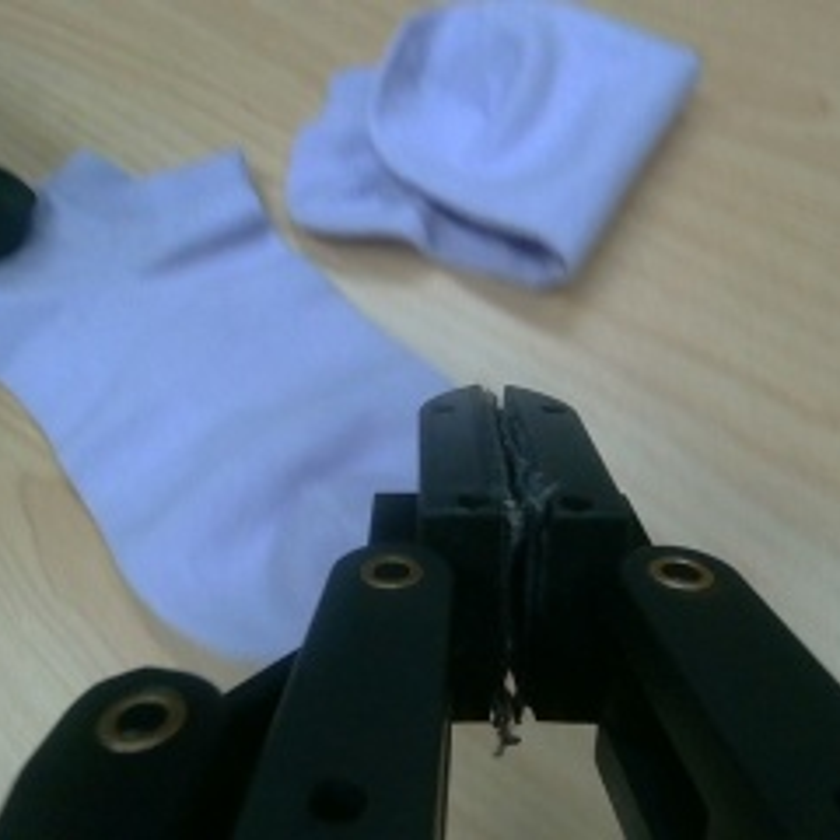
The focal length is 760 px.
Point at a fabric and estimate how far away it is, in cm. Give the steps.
Position in the image: (218, 393)
Opposite edges: (81, 496), (321, 275)
Span in the image = sqrt((321 - 81)^2 + (496 - 275)^2) = 326 px
Physical span ≈ 8.1 cm
Distance from the camera = focal length * physical span / span in the image = 760 * 8.1 / 326 = 18.9 cm
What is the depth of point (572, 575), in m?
0.07
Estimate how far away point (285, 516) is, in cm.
16.6
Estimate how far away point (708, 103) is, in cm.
22.6
